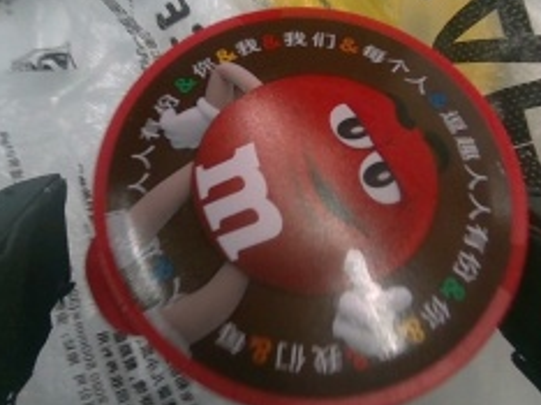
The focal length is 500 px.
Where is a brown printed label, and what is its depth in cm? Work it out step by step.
Pixel: (308, 209)
Endpoints: (180, 50), (446, 373)
Apparent span = sqrt((446 - 180)^2 + (373 - 50)^2) = 418 px
True span ≈ 6.2 cm
Depth = focal length * true span / apparent span = 500 * 6.2 / 418 = 7.4 cm
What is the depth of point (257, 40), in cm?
8.3
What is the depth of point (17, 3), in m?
0.175
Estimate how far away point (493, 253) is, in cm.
6.9
